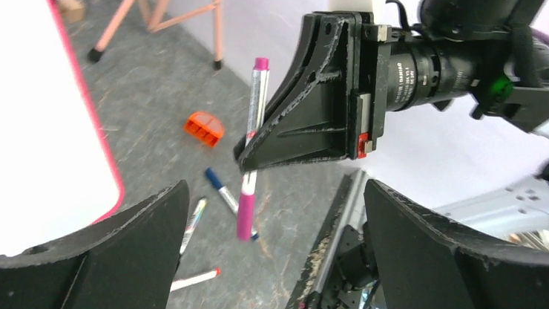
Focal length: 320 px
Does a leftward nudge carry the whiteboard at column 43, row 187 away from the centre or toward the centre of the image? away from the centre
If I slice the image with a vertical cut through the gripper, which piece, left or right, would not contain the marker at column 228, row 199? right
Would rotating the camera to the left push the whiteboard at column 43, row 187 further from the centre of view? no
